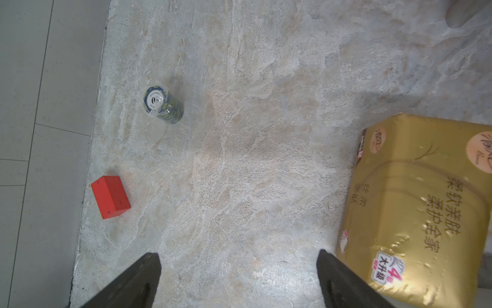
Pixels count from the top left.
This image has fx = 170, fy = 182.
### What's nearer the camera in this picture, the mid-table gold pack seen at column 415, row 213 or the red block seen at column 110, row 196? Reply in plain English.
That would be the mid-table gold pack.

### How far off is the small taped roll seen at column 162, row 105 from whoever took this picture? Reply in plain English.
Roughly 23.4 centimeters from the viewpoint.

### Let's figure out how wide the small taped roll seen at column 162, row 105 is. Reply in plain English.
It's about 3.6 centimeters across.

